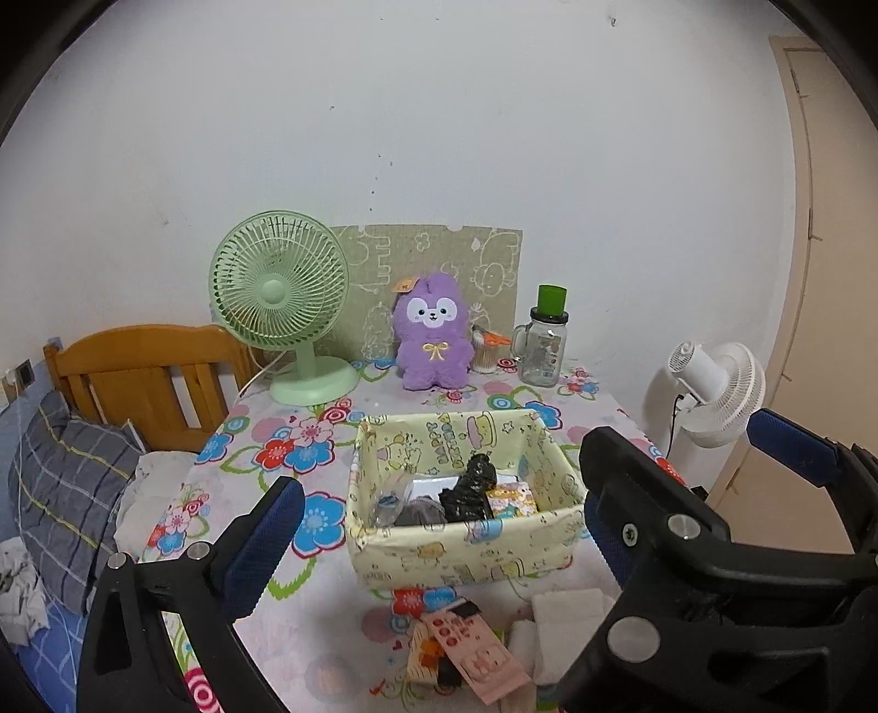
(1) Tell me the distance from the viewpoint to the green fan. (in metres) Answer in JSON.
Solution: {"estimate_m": 0.402}
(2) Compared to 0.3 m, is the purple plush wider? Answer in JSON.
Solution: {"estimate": false}
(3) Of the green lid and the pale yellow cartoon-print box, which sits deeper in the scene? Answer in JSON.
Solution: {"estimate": "green lid"}
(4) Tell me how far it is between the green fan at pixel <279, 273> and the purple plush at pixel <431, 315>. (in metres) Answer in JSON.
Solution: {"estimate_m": 0.279}
